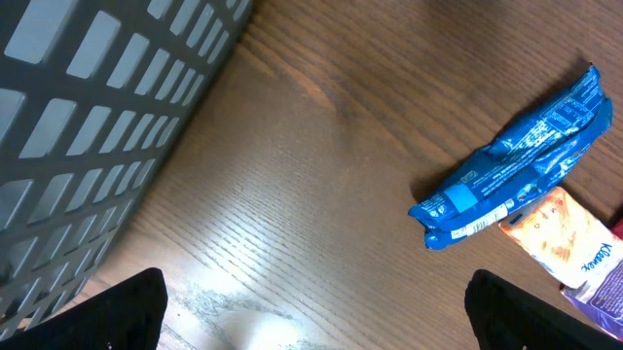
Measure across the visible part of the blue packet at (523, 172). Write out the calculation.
Actual span ≈ 5.6 cm
Opposite edges: (497, 138), (540, 194)
Span in the image = √((540 - 497)² + (194 - 138)²) = 71 px
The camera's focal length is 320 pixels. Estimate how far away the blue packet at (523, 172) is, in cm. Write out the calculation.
Depth = focal length × actual span / span in the image = 320 × 5.6 / 71 = 25.2 cm
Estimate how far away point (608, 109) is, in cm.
26.0
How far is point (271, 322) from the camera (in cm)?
29.6
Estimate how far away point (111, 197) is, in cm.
20.8
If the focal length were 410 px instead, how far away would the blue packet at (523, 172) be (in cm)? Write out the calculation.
Depth = focal length × actual span / span in the image = 410 × 5.6 / 71 = 32.3 cm
